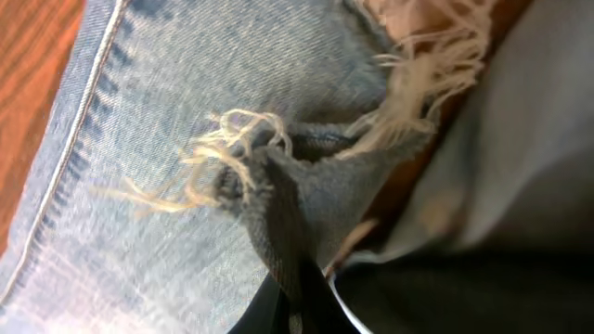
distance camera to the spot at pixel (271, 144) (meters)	0.101
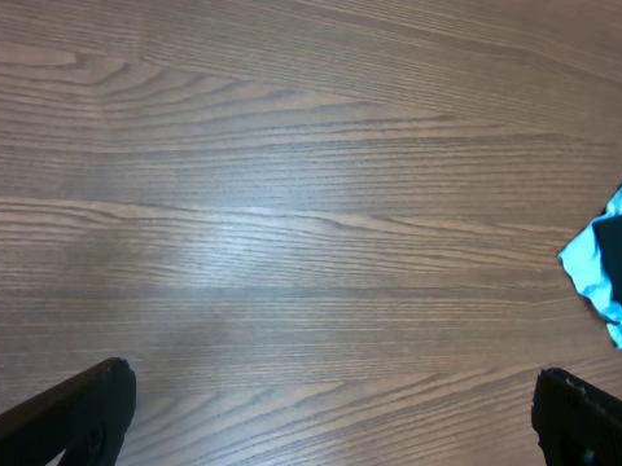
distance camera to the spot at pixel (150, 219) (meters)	0.366
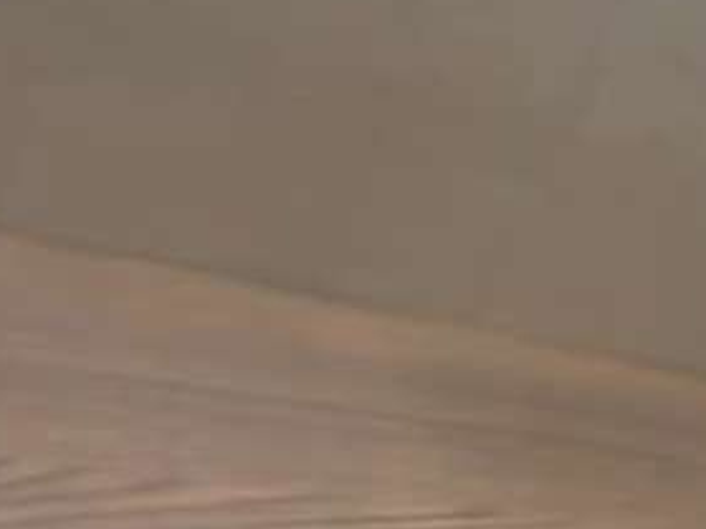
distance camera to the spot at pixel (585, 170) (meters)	0.692
